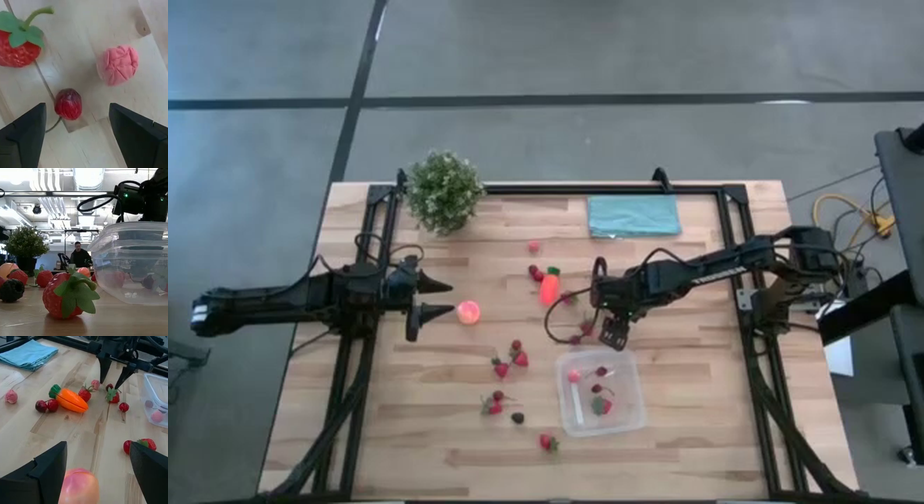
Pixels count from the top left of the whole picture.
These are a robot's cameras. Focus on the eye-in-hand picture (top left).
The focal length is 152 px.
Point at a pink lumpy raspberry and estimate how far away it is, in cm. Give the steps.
Pixel: (118, 64)
Edge pixels: (97, 70), (138, 60)
Size in pixels = sqrt((138 - 97)^2 + (70 - 60)^2) = 42 px
Real size: about 2.6 cm
Distance from the camera = focal length * real size / size in pixels = 152 * 2.6 / 42 = 9.4 cm
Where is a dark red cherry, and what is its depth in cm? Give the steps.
Pixel: (68, 103)
Edge pixels: (68, 88), (68, 119)
Size in pixels = 119 - 88 = 31 px
Real size: about 2.3 cm
Distance from the camera = focal length * real size / size in pixels = 152 * 2.3 / 31 = 11.3 cm
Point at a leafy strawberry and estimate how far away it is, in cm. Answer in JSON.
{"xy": [14, 44], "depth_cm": 8.3}
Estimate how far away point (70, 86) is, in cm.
11.7
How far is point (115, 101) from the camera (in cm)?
11.7
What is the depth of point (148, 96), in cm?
11.5
